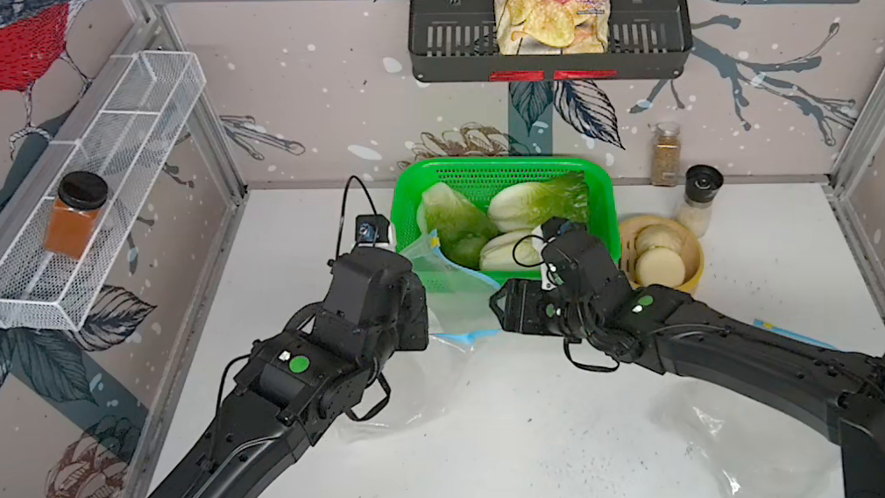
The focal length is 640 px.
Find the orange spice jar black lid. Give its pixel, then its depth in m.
(81, 195), 0.673 m
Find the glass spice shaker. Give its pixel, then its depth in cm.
(666, 140), 120.4 cm
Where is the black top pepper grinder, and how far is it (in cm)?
(703, 181), 107.9 cm
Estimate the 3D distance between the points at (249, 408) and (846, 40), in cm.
107.9
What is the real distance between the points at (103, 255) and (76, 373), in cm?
21.9
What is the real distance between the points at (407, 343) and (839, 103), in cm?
95.2
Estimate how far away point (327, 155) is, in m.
1.230
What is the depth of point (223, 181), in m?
1.230
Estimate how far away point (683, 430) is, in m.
0.897
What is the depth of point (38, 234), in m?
0.695
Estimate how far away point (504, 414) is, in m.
0.935
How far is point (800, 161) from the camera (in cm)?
125.5
